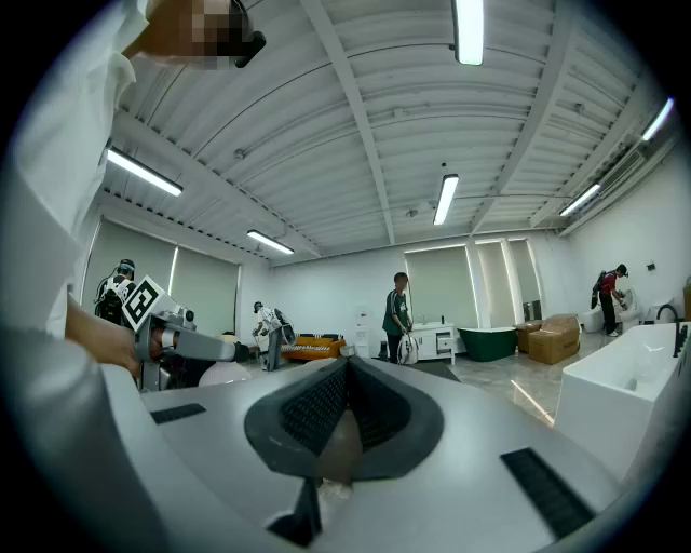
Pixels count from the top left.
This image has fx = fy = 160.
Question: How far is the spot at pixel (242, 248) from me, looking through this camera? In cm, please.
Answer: 400.4 cm

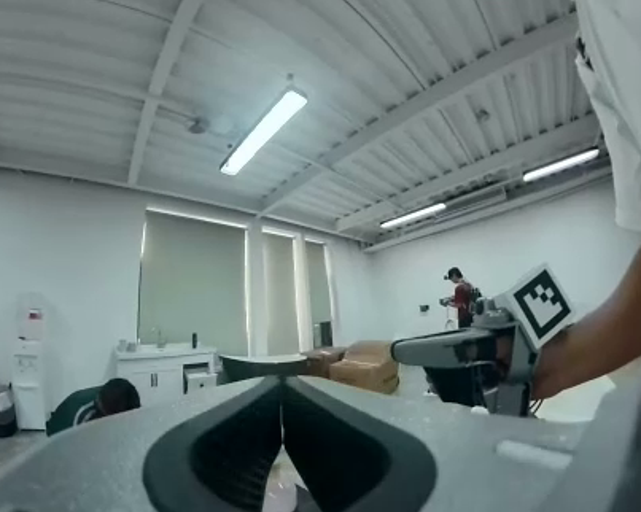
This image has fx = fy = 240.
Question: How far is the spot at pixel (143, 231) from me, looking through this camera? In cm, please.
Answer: 254.0 cm

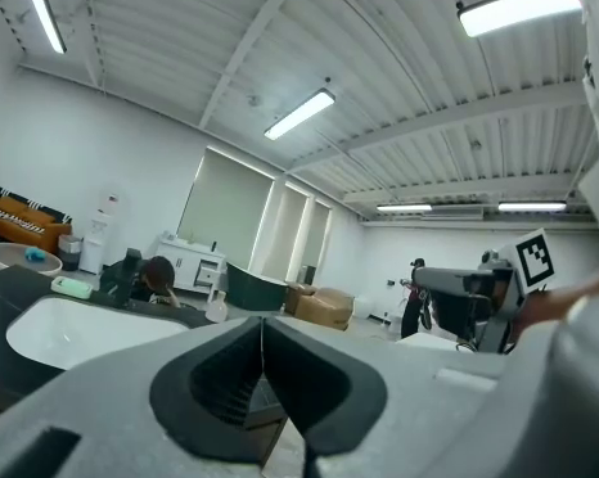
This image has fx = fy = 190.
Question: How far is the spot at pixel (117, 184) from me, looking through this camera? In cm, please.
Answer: 211.6 cm

